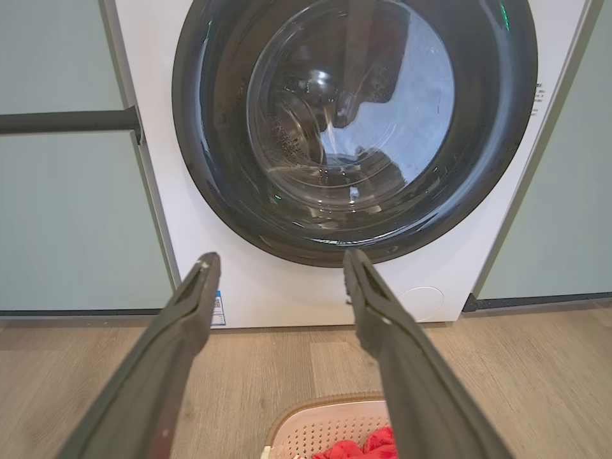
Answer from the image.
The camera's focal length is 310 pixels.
whats closer to the camera point (x=272, y=135) or point (x=65, y=268) Answer: point (x=272, y=135)
whats closer to the camera point (x=607, y=66) or point (x=292, y=30) Answer: point (x=292, y=30)
whats closer to the camera point (x=459, y=54) or point (x=320, y=199) Answer: point (x=459, y=54)
